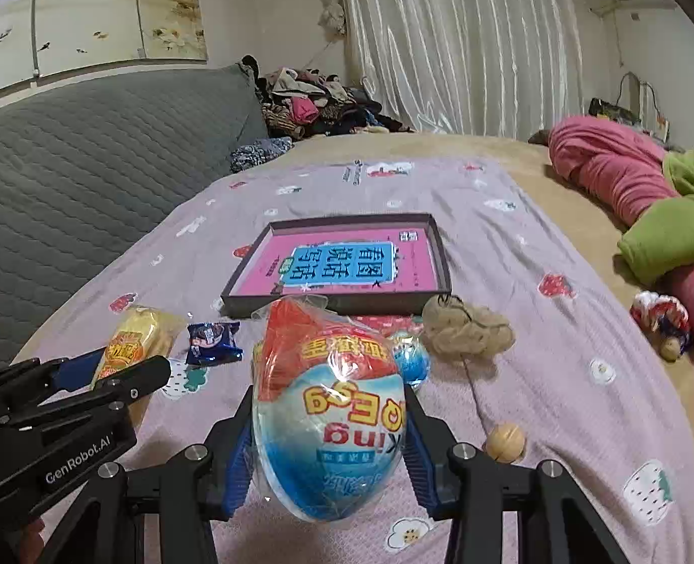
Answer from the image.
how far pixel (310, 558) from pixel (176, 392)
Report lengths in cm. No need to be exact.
23 centimeters.

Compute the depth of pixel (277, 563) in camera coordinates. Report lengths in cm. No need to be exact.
14 centimeters.

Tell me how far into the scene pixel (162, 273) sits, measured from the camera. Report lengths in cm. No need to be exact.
53 centimeters.

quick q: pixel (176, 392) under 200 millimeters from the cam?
No.

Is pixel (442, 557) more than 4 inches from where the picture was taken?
Yes.

